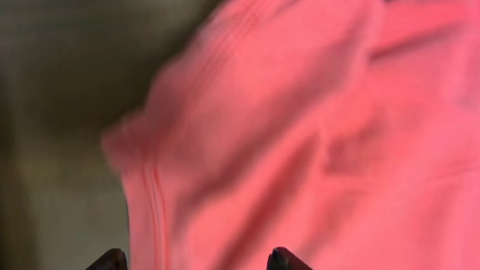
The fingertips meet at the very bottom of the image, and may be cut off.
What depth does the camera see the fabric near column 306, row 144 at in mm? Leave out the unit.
190
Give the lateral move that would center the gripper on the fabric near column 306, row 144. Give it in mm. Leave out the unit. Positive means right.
67
